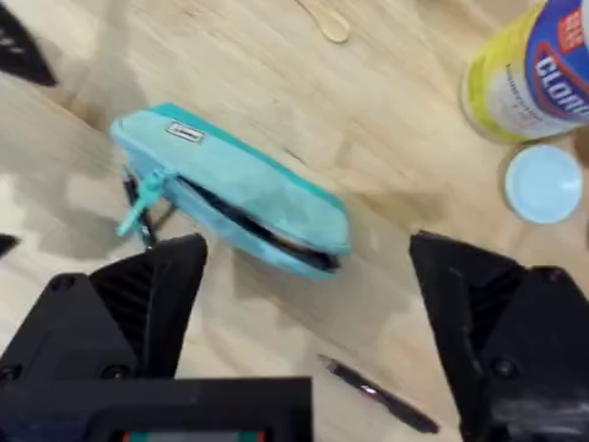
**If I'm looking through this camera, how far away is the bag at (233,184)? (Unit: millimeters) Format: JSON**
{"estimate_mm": 364}

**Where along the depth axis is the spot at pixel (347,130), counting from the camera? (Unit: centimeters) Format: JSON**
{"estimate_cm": 45.4}

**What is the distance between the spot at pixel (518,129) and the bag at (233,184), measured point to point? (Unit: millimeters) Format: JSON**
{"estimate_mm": 260}

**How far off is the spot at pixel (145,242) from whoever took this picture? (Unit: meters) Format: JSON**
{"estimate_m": 0.442}

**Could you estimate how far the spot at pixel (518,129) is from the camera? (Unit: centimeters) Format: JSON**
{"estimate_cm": 40.0}

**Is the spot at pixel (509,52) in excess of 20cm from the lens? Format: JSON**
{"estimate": true}

